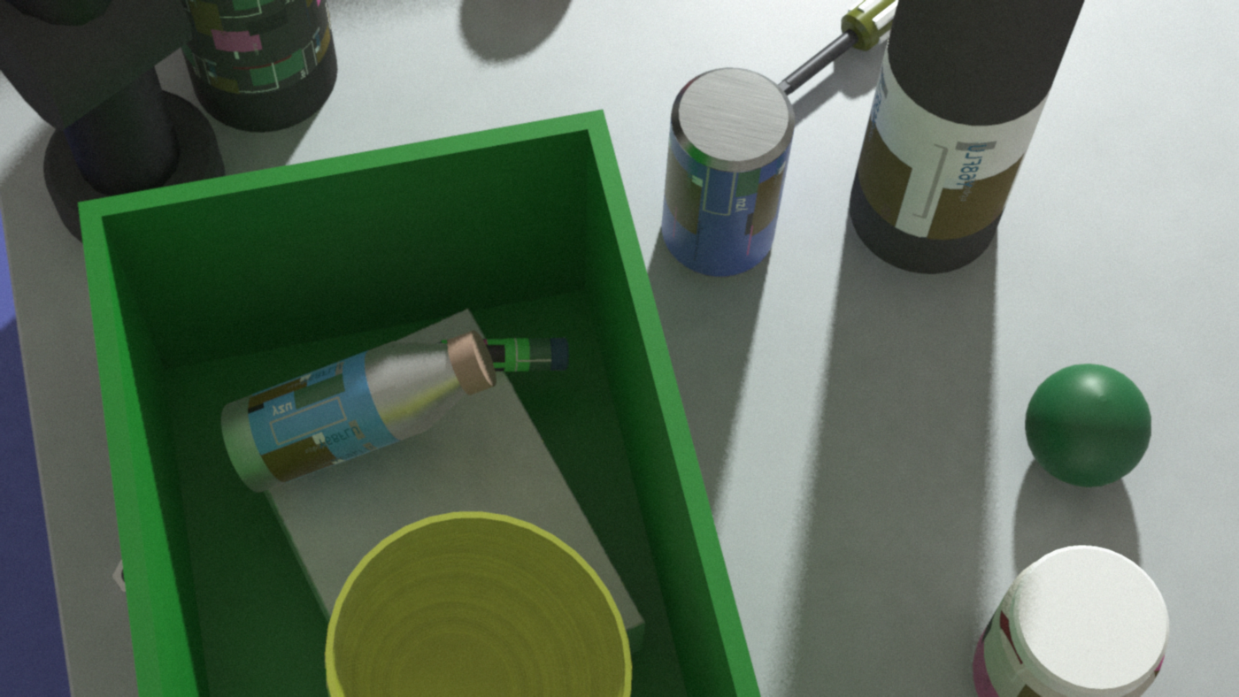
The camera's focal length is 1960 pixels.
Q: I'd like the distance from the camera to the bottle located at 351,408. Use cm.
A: The estimated depth of the bottle located at 351,408 from the camera is 96.5 centimeters.
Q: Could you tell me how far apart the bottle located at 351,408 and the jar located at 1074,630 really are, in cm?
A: The distance separating the bottle located at 351,408 and the jar located at 1074,630 is roughly 36.6 centimeters.
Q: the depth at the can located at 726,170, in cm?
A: The can located at 726,170 is at a depth of 102.6 centimeters.
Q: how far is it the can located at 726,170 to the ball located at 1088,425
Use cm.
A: The straight-line distance between the can located at 726,170 and the ball located at 1088,425 is 23.1 centimeters.
